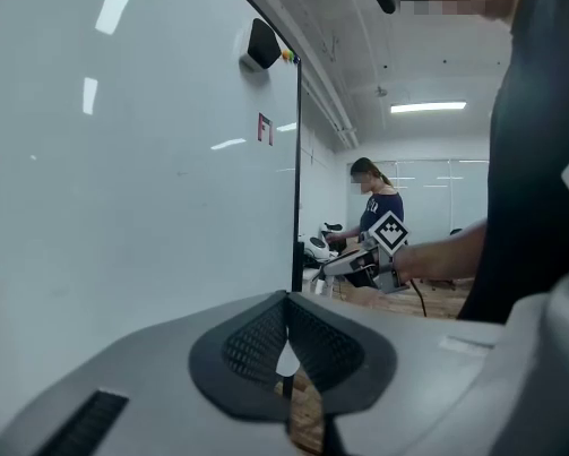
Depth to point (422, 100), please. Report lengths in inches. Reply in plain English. Looking through the camera, point (422, 100) is about 82.8 in away.
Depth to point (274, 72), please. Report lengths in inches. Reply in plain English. Looking through the camera, point (274, 72) is about 12.1 in away.
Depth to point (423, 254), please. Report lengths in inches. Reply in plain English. Looking through the camera, point (423, 254) is about 12.2 in away.
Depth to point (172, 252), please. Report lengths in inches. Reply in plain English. Looking through the camera, point (172, 252) is about 7.3 in away.
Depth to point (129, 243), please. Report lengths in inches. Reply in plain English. Looking through the camera, point (129, 243) is about 5.6 in away.
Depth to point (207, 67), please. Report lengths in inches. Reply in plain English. Looking through the camera, point (207, 67) is about 6.9 in away.
